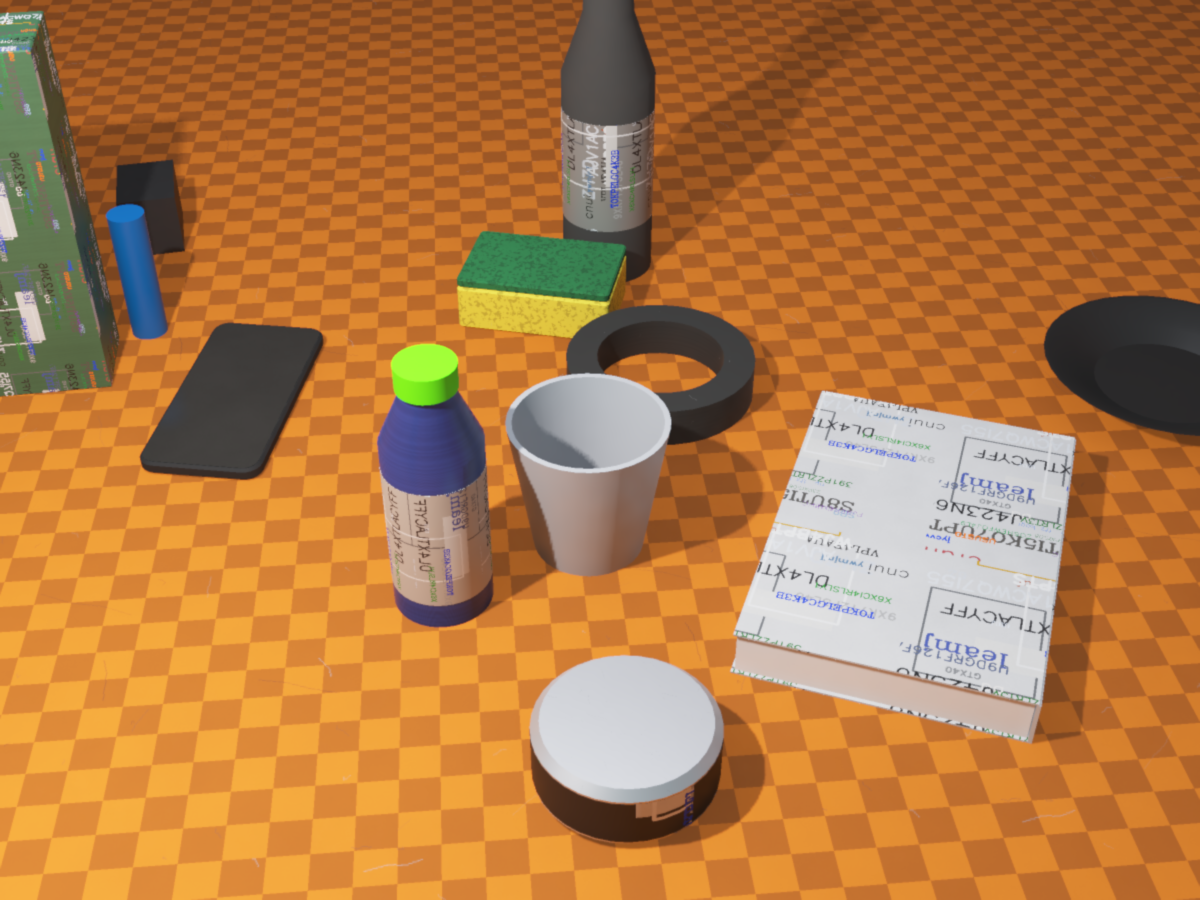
From the lens, the phone near <233, 402> is about 34.9 inches away.
Looking through the camera, the sponge near <539, 283> is about 36.9 inches away.
The Euclidean distance from point <738, 361> to the cup near <588, 436> measures 5.3 inches.
Measured from the camera, the farther of the cup near <588, 436> and the bottle near <435, 492> is the cup.
In this image, the depth of point <256, 461> is roughly 33.1 inches.
Along the optical axis, point <82, 152> lies beyond point <14, 304> by 11.4 inches.
The camera is separated from point <223, 349> by 36.6 inches.
The actual distance between the sponge near <539, 283> and the phone near <233, 402> is close to 7.9 inches.
